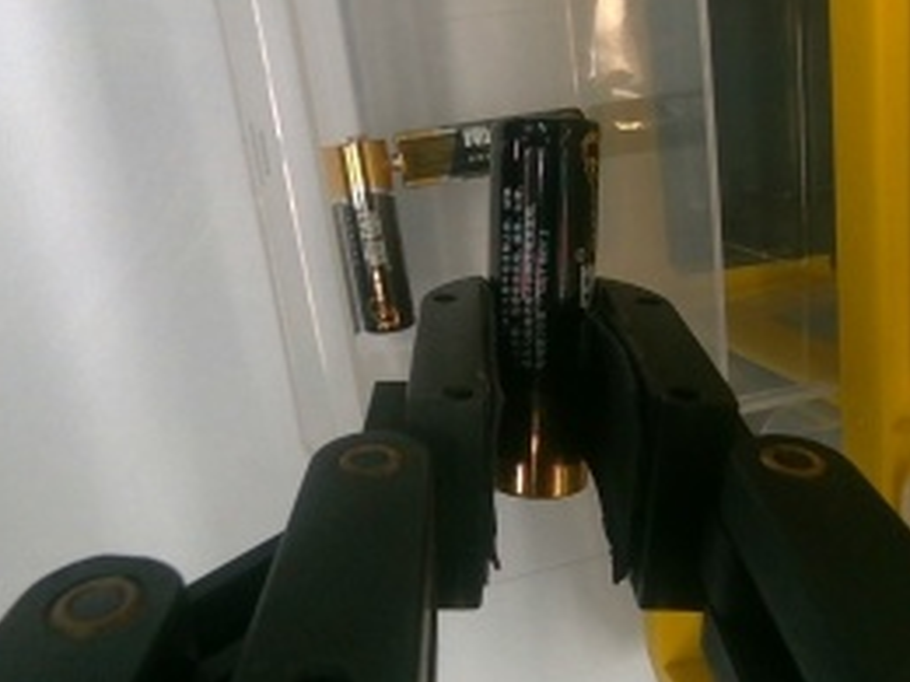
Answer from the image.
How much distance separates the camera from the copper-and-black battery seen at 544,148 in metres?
0.099 m
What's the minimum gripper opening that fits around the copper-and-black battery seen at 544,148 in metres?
0.012 m
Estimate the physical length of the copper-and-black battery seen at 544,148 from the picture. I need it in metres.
0.052 m
